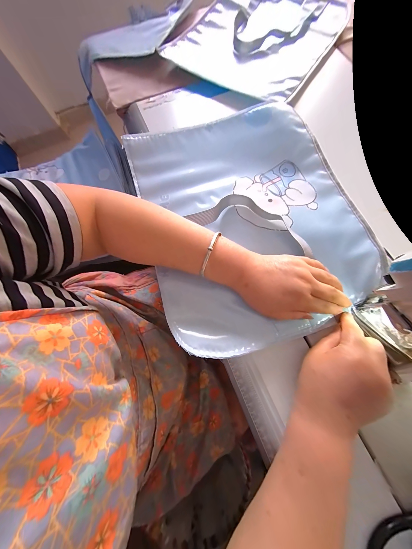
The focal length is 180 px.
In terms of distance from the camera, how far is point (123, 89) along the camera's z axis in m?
0.41

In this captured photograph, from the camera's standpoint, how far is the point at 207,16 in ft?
1.49

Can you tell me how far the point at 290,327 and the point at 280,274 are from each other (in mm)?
81

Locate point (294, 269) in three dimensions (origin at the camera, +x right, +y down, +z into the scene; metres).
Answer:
(0.112, -0.006, 0.223)

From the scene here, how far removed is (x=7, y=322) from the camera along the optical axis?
14.1cm

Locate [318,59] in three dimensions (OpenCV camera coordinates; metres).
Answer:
(0.254, -0.484, 0.395)

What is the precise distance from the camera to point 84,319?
0.20 meters

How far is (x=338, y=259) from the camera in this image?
264mm

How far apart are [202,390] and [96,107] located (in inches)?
38.10

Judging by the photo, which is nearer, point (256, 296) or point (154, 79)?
point (256, 296)

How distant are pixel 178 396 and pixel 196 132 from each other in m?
0.49

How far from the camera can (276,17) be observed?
1.532ft

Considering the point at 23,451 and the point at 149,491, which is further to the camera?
the point at 149,491

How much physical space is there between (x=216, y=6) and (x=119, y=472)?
36.94 inches

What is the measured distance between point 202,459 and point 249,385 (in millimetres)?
222

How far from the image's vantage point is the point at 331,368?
0.19 m

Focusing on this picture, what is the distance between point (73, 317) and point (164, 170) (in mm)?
286

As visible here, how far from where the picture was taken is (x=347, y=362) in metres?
0.18

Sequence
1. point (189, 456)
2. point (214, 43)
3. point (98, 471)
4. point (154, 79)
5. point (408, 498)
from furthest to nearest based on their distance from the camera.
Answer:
point (214, 43)
point (154, 79)
point (189, 456)
point (408, 498)
point (98, 471)

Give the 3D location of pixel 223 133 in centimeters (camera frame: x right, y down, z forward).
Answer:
(3.3, -27.0, 33.5)

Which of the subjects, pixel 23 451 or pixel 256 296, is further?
pixel 256 296

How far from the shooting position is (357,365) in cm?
17.7

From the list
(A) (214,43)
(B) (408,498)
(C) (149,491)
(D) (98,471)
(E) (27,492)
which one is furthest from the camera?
(A) (214,43)
